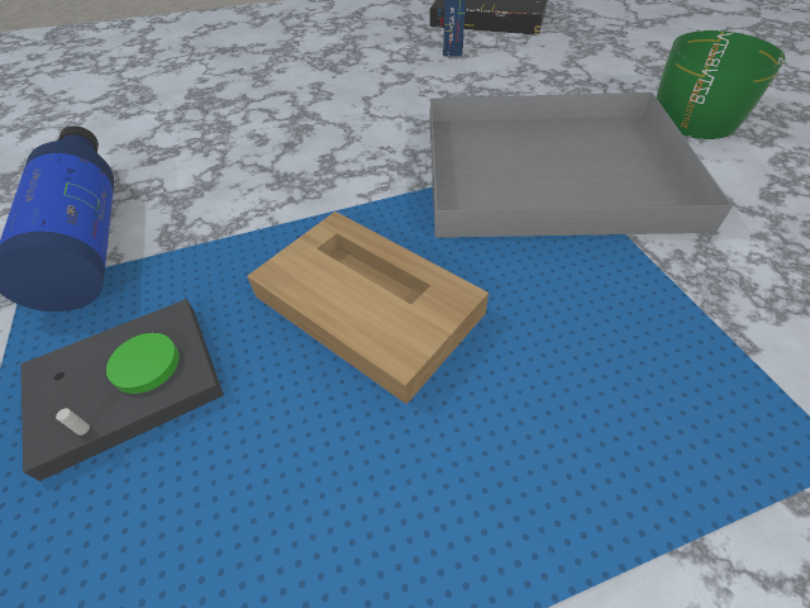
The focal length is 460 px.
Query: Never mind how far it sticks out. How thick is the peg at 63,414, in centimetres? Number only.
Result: 0.7
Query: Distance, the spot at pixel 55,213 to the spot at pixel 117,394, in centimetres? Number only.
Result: 14.3
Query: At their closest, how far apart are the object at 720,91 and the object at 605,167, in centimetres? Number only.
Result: 0.9
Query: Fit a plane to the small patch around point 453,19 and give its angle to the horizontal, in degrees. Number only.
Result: 90
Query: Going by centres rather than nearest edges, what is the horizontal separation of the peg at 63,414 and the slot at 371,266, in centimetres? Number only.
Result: 19.6
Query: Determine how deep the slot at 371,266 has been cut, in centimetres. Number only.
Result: 1.5
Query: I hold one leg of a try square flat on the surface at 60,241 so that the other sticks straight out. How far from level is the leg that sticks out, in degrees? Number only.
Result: 52
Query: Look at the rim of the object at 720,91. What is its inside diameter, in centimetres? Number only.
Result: 9.1
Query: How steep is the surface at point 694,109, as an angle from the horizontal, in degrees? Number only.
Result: 84
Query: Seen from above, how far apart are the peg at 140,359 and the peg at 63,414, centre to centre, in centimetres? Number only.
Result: 4.7
